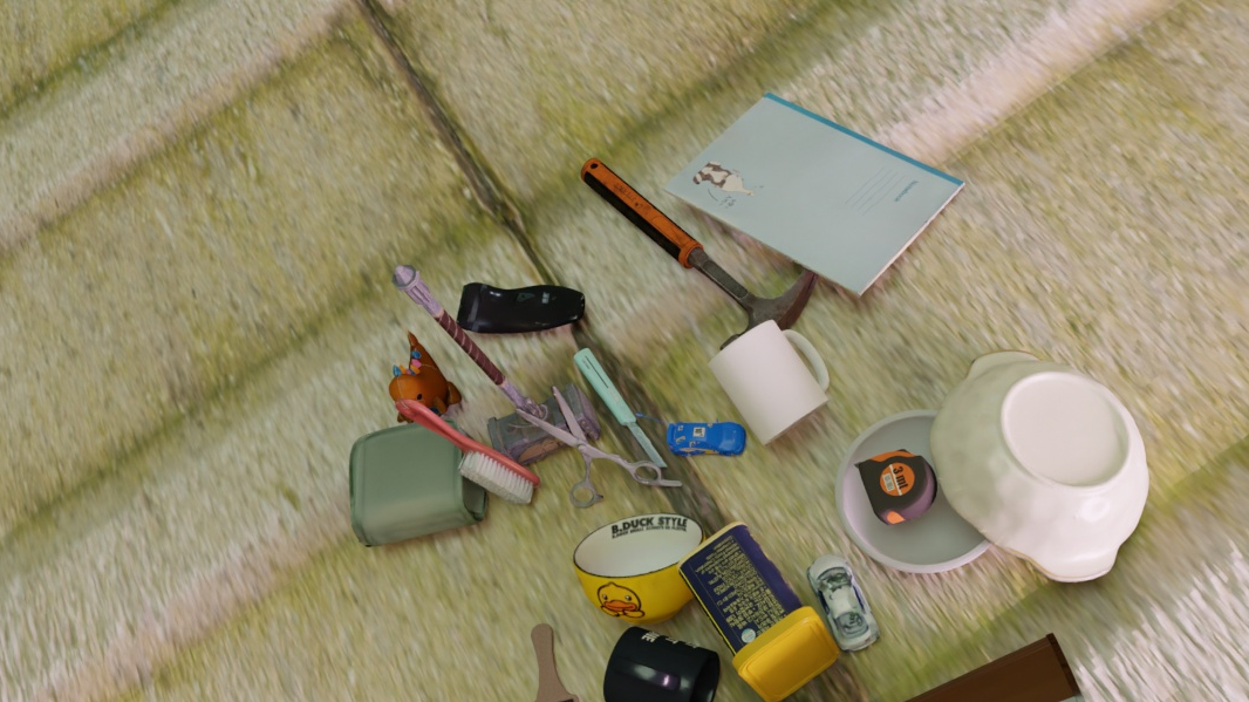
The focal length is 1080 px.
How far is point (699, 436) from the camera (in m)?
0.996
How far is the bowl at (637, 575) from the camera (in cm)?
95.1
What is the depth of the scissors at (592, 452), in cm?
99.9
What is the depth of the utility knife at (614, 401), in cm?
107.0
